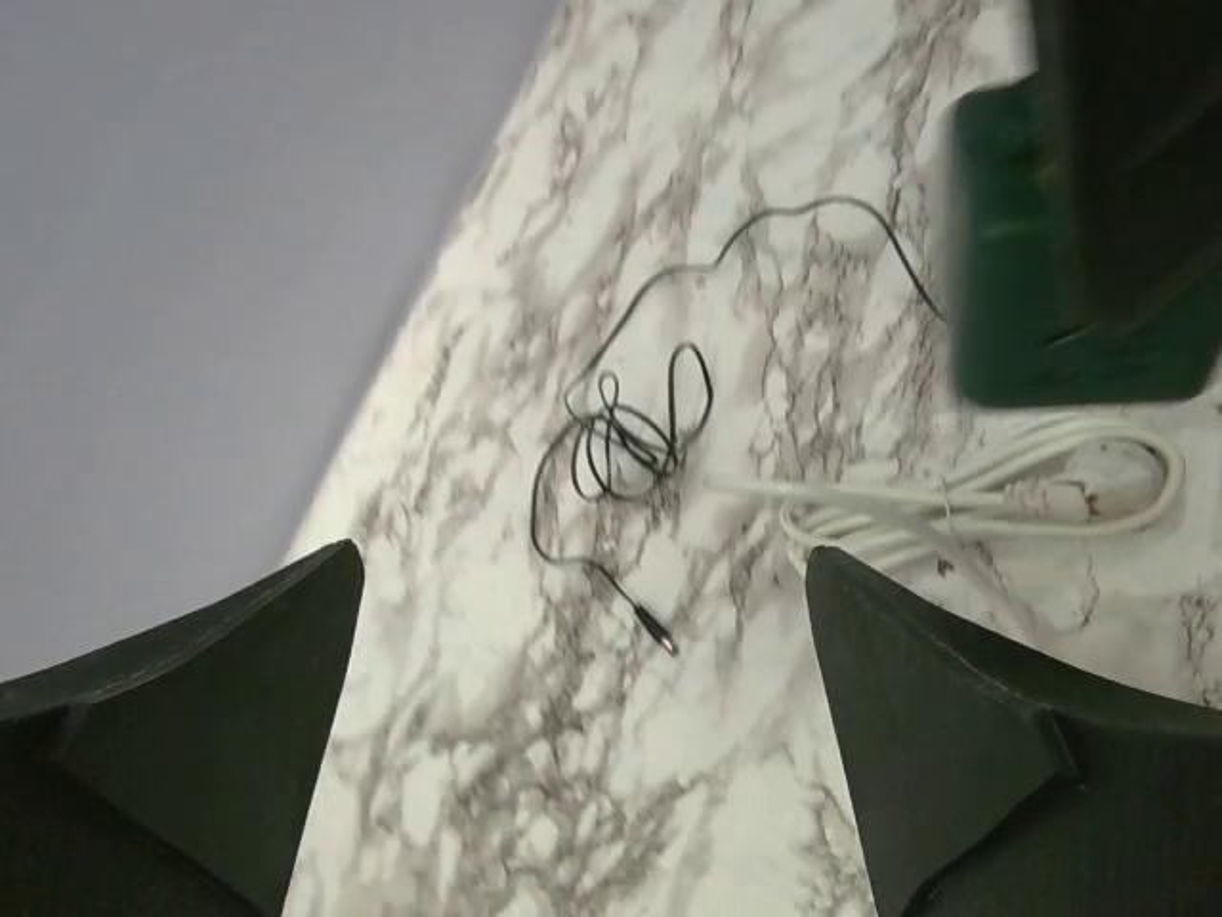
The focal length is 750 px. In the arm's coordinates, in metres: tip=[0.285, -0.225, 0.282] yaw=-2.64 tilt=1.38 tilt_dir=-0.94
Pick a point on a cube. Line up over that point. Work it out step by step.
Cube: at (1072, 287)
Where the gripper would land: (904, 722)
Error right in the picture ≈ 0.096 m
Error up in the picture ≈ 0.046 m
Picture right, in the arm's axes = (cos(yaw), sin(yaw)) = (cos(-2.64), sin(-2.64)) = (-0.877, -0.481)
Picture up, in the arm's axes = (-sin(yaw), cos(yaw)) = (0.481, -0.877)
Move = error right * picture right + error up * picture up = 0.096 * (-0.877, -0.481) + 0.046 * (0.481, -0.877) = (-0.062, -0.087) m
New position = tip + move = (0.285, -0.225) + (-0.062, -0.087) = (0.223, -0.312) m
Distance to move = sqrt((-0.062)^2 + (-0.087)^2) = 0.107 m
Lined up before moving (within 0.02 m)? 0.107 >= 0.02, so no
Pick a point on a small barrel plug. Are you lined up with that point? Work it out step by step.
Small barrel plug: at (661, 640)
Where the gripper would land: (904, 722)
Error right in the picture ≈ -0.123 m
Error up in the picture ≈ 0.053 m
Picture right, in the arm's axes = (cos(yaw), sin(yaw)) = (cos(-2.64), sin(-2.64)) = (-0.877, -0.481)
Picture up, in the arm's axes = (-sin(yaw), cos(yaw)) = (0.481, -0.877)
Move = error right * picture right + error up * picture up = -0.123 * (-0.877, -0.481) + 0.053 * (0.481, -0.877) = (0.133, 0.013) m
New position = tip + move = (0.285, -0.225) + (0.133, 0.013) = (0.418, -0.212) m
Distance to move = sqrt(0.133^2 + 0.013^2) = 0.134 m
Lined up (within 0.02 m)? 0.134 >= 0.02, so no
